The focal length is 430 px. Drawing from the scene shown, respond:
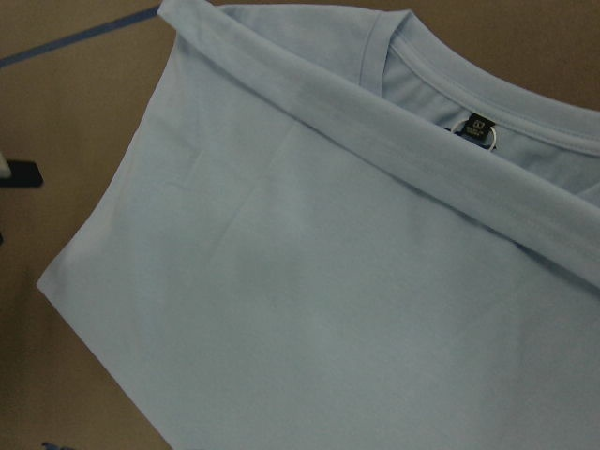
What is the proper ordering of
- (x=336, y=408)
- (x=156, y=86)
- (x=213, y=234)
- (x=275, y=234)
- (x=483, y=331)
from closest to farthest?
(x=483, y=331) → (x=336, y=408) → (x=275, y=234) → (x=213, y=234) → (x=156, y=86)

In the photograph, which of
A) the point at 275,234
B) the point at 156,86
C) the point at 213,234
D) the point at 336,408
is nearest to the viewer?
the point at 336,408

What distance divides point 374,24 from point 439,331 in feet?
0.691

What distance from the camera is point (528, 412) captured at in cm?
24.3

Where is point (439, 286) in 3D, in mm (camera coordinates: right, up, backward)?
(86, -39, -269)

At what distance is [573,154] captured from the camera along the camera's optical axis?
9.73 inches

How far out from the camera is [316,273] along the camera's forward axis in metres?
0.302

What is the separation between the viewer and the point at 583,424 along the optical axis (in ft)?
0.761

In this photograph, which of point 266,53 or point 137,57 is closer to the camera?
point 266,53

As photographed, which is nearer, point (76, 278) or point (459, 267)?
point (459, 267)

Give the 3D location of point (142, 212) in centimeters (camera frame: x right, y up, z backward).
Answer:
(-13.7, 1.0, -37.3)

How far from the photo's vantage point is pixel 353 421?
28.2 cm

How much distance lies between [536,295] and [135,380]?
305 mm

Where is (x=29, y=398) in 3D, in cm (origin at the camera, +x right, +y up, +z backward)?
(-25.8, -16.6, -40.9)

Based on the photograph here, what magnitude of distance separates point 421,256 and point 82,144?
1.081ft

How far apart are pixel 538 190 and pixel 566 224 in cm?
2.4

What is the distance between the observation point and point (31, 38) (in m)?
0.461

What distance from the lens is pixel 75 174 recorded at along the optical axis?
0.413m

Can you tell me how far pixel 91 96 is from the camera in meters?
0.413

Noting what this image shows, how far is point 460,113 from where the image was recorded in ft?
0.903

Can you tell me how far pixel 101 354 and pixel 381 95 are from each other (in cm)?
31.4

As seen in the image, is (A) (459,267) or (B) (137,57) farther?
(B) (137,57)

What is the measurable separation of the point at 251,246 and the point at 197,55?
0.557 feet
